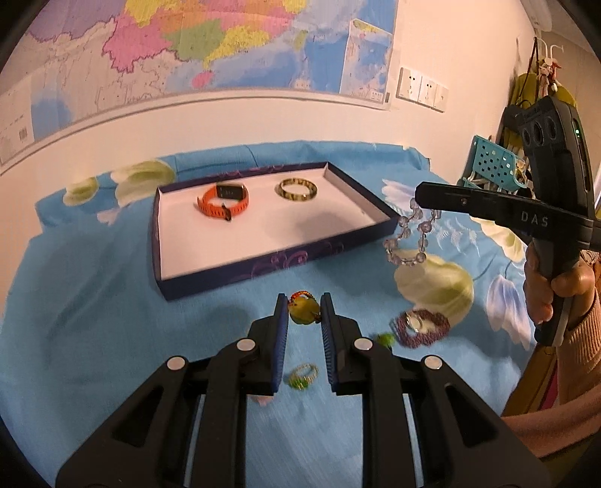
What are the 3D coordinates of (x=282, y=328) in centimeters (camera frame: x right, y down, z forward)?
(-0.9, 3.7, 9.3)

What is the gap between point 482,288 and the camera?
0.244 meters

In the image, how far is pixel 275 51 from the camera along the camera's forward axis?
0.307 m

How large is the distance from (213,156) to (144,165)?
0.434ft

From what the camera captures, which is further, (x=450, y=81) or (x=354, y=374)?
(x=450, y=81)

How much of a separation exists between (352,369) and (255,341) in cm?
3.7

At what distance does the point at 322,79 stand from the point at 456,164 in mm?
749

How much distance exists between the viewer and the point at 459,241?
12.51 inches

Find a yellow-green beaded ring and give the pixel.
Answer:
[305, 310]

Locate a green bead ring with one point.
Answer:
[385,339]

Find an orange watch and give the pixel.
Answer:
[224, 201]

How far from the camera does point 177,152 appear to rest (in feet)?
1.153

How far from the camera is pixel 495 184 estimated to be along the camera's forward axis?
72.4 centimetres

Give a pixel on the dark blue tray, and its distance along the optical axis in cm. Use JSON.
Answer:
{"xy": [263, 263], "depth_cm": 21.8}

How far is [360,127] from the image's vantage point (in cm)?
49.5

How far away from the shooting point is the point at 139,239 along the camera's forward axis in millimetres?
238

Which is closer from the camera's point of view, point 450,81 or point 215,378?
point 215,378

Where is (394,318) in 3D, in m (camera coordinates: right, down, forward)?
(0.091, 0.075, 0.207)

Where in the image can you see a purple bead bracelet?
(423, 327)

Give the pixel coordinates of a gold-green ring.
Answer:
(303, 376)

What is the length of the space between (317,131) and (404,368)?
48.1 cm

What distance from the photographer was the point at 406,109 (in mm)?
513

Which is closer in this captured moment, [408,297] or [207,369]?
[207,369]
